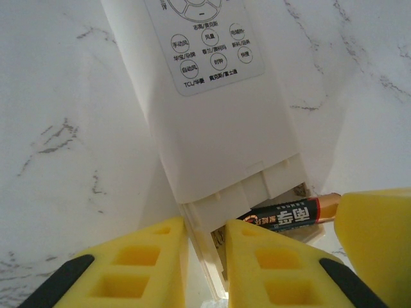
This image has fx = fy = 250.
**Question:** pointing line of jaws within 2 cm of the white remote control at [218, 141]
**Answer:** No.

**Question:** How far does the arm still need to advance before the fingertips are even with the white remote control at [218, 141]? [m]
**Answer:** About 0.006 m.

